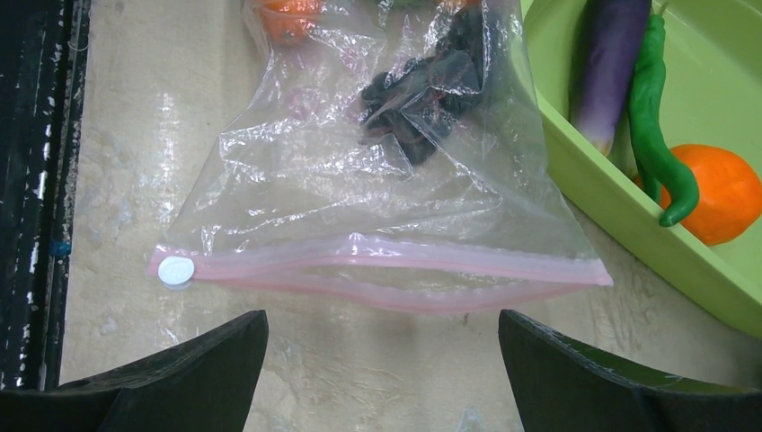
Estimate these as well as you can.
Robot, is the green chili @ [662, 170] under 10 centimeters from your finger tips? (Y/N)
N
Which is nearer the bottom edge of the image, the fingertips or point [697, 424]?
point [697, 424]
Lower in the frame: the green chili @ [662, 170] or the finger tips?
the finger tips
